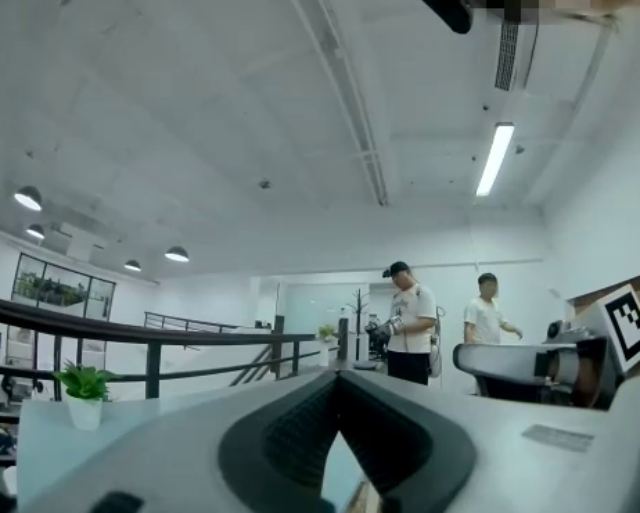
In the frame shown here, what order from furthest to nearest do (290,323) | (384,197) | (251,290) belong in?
(290,323) > (251,290) > (384,197)

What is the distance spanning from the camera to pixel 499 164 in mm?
1829

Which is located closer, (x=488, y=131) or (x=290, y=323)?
(x=488, y=131)

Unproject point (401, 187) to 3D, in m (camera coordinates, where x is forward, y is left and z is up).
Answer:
(3.495, -1.423, 1.237)

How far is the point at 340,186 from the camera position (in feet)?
12.464

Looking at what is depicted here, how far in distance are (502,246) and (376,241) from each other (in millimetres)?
2226

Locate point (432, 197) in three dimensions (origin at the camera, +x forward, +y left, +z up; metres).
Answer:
(3.547, -2.085, 1.127)

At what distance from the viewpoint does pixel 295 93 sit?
2.220m

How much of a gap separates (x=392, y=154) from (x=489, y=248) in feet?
7.358

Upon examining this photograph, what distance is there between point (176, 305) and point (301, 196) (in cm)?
490.4

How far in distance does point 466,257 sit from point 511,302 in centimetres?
109.5

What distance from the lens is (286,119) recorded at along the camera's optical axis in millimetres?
2596

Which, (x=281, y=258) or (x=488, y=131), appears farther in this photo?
(x=281, y=258)

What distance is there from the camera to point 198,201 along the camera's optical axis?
4334 mm

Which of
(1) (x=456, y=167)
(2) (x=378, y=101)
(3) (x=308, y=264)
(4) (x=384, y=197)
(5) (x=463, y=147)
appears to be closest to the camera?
(2) (x=378, y=101)

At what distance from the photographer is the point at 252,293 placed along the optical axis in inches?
188.32

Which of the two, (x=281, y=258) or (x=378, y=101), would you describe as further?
(x=281, y=258)

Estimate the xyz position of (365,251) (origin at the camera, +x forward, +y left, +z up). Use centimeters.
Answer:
(373.1, -81.4, 9.3)

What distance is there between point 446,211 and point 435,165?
93.5 centimetres

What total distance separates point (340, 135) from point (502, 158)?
208.6 centimetres

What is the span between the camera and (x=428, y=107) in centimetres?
203.8

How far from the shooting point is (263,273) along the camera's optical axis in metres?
4.413

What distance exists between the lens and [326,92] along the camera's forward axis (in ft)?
7.119
